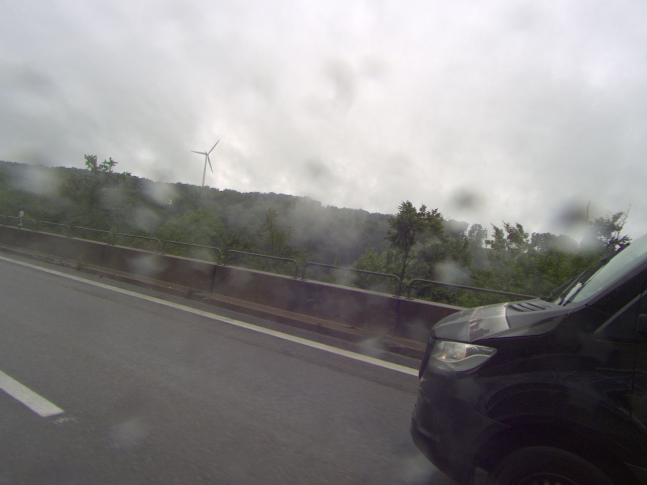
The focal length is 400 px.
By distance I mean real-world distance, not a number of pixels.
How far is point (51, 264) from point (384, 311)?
11.2 metres

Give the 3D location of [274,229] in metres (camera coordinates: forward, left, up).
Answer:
(23.03, 2.79, 0.69)

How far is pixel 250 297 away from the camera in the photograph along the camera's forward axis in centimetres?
947

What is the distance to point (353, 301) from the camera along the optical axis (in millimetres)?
7973

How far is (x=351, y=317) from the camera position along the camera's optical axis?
7952mm

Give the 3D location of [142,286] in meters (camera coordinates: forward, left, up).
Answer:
(10.56, 4.73, -1.12)

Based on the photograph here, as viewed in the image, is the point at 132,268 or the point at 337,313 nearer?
the point at 337,313

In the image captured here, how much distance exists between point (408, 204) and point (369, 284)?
625 cm

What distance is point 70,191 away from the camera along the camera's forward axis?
1354 inches

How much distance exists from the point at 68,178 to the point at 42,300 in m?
31.6

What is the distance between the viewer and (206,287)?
10.3m

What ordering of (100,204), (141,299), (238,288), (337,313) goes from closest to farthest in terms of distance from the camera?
(337,313) < (141,299) < (238,288) < (100,204)

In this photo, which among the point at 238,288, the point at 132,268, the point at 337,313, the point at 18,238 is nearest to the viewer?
the point at 337,313

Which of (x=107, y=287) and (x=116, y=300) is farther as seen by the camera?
(x=107, y=287)

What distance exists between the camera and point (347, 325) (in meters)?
7.97

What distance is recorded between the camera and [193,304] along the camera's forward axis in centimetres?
917

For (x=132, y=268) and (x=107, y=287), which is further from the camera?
(x=132, y=268)

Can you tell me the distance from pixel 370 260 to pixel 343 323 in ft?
38.0

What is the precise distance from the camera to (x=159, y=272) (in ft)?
37.3

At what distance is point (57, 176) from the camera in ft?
111

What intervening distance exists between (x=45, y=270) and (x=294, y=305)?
301 inches

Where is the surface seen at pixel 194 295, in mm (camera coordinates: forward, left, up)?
(9536, 3066, -1210)

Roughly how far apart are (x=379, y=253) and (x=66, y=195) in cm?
2822
